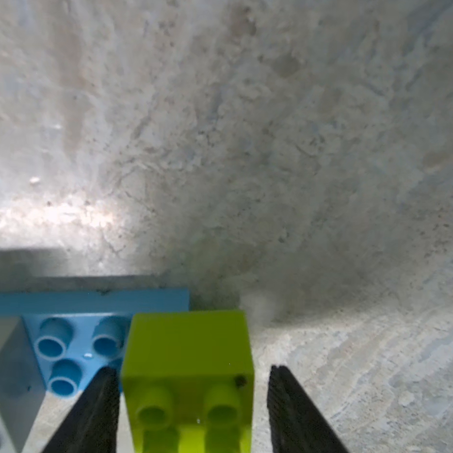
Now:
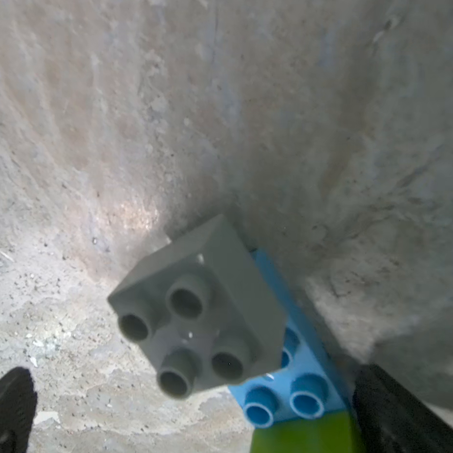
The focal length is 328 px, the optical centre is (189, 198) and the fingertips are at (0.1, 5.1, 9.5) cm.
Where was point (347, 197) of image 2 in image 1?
[93, 156]
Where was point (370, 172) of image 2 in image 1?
[104, 129]
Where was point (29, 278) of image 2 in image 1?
out of view
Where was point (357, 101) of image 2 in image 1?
[70, 59]
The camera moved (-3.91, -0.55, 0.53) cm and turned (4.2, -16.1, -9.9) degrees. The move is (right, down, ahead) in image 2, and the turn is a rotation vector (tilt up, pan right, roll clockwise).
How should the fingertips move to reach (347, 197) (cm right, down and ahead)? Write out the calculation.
Same point in image 1: (93, 156)
Lens distortion: small
Without the rotation = (93, 156) rotated by (-4.2, 16.1, 9.9) degrees = (194, 174)
Parallax in x = 194 − 347 = -153 px
Pixels from centre = 194 − 189 = 5 px
Depth = (focal length × move right − pixels from centre × move ahead) / parallax = (328 × (-3.91) − 5 × 0.53) / (-153) = (-1282.48 − 2.65) / (-153) = -1285.13 / (-153) = 8.4 cm
Right of the camera = (x − centre x) × depth / focal length = (347 − 189) × 8.4 / 328 = 4.0 cm
Down from the camera = (y − centre y) × depth / focal length = (197 − 198) × 8.4 / 328 = 0.0 cm
Offset = (right, down, depth) − fingertips = (4.0, 0.0, 8.4) − (0.1, 5.1, 9.5) = (3.9, -5.1, -1.1) cm
Between the fingers? no
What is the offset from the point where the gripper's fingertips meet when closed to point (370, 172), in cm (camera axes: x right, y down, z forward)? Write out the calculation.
Same point in image 1: (104, 129)
Lens distortion: small
Without the rotation = (104, 129) rotated by (-4.2, 16.1, 9.9) degrees = (209, 150)
Parallax in x = 209 − 370 = -161 px
Pixels from centre = 209 − 189 = 20 px
Depth = (focal length × move right − pixels from centre × move ahead) / parallax = (328 × (-3.91) − 20 × 0.53) / (-161) = (-1282.48 − 10.6) / (-161) = -1293.08 / (-161) = 8.0 cm
Right of the camera = (x − centre x) × depth / focal length = (370 − 189) × 8.0 / 328 = 4.4 cm
Down from the camera = (y − centre y) × depth / focal length = (172 − 198) × 8.0 / 328 = -0.6 cm
Offset = (right, down, depth) − fingertips = (4.4, -0.6, 8.0) − (0.1, 5.1, 9.5) = (4.3, -5.7, -1.5) cm
Between the fingers? no
